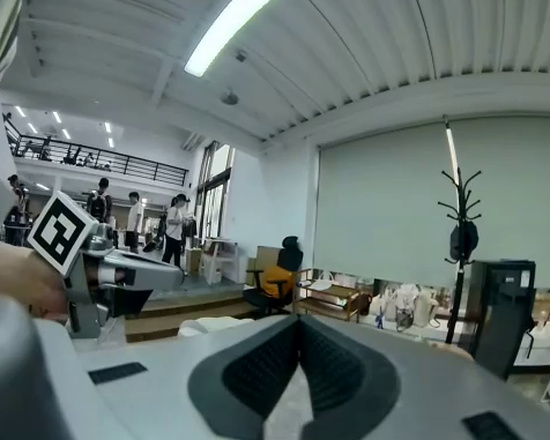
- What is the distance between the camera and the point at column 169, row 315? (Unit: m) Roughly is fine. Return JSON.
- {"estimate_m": 1.9}
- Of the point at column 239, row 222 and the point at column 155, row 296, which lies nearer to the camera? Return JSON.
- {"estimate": "point at column 155, row 296"}
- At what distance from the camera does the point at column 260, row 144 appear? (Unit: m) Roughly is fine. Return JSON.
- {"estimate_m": 3.3}
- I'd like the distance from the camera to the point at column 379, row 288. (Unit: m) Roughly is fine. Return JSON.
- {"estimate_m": 1.7}
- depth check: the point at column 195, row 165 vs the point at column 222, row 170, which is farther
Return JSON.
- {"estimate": "point at column 195, row 165"}
